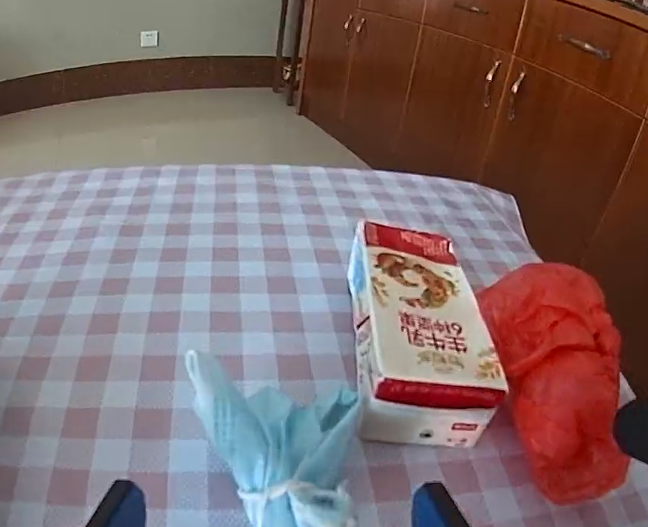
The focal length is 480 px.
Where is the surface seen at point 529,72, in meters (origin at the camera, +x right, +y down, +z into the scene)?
(0.482, -0.469, 0.976)

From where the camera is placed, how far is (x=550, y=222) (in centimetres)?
99.4

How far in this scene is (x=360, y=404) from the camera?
15.6cm

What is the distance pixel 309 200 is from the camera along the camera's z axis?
13.18 inches

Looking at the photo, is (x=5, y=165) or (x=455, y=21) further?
(x=5, y=165)

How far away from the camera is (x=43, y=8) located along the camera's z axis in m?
1.755

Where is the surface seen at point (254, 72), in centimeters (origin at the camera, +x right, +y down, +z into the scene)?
(-34.8, -107.0, 243.5)

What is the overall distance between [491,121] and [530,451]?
1110mm

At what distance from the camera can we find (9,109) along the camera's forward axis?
1948 mm

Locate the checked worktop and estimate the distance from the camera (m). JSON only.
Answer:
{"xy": [210, 228], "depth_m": 0.285}

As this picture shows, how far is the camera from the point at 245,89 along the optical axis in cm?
245.8

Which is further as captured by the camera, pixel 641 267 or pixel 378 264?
pixel 641 267

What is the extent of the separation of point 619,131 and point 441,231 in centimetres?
74.1

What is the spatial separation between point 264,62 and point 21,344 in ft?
8.287

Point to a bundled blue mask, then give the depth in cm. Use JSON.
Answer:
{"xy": [295, 482], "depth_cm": 12.0}

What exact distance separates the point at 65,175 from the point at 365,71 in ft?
4.720

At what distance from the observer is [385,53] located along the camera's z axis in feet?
4.826

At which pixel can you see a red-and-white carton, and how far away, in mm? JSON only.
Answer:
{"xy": [418, 336], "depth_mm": 175}

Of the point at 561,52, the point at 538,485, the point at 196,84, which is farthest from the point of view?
the point at 196,84

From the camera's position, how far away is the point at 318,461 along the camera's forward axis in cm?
13.0
